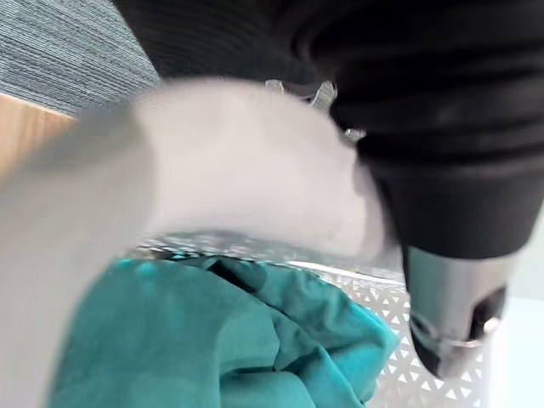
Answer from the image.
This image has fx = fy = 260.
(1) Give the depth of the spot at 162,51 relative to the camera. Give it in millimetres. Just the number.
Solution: 73
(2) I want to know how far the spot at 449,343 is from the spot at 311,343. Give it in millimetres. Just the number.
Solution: 92
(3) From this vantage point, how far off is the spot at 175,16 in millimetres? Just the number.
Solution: 60
